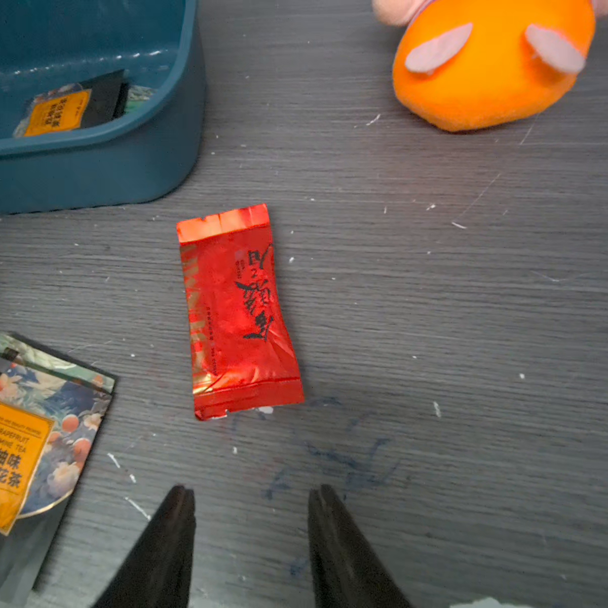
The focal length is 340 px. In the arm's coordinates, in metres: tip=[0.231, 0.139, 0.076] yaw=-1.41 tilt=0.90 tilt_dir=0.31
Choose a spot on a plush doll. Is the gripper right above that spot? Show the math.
Plush doll: at (494, 69)
Where the gripper would land: (287, 488)
Offset right in the picture: about 0.110 m
Offset up in the picture: about 0.173 m
Picture right, in the arm's axes = (cos(yaw), sin(yaw)) = (cos(-1.41), sin(-1.41)) = (0.160, -0.987)
Picture up, in the arm's axes = (-sin(yaw), cos(yaw)) = (0.987, 0.160)
Move = offset right * picture right + offset up * picture up = 0.110 * (0.160, -0.987) + 0.173 * (0.987, 0.160) = (0.188, -0.081) m
Target = tip + move = (0.231, 0.139) + (0.188, -0.081) = (0.419, 0.058) m
Length of the move = sqrt(0.188^2 + (-0.081)^2) = 0.205 m
Lined up (within 0.02 m)? 0.205 >= 0.02, so no
